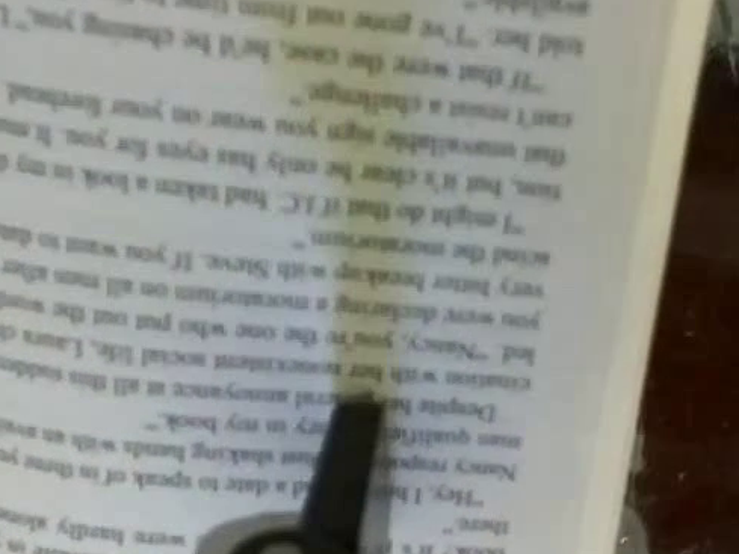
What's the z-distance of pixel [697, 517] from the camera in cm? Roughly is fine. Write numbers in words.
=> thirty-one centimetres
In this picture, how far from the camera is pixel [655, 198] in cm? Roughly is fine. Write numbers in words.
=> fifteen centimetres
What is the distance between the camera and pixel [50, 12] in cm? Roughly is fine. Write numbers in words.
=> fifteen centimetres
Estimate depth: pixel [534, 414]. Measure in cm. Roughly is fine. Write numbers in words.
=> sixteen centimetres
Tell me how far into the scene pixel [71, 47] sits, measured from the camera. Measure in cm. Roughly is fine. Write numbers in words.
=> fifteen centimetres
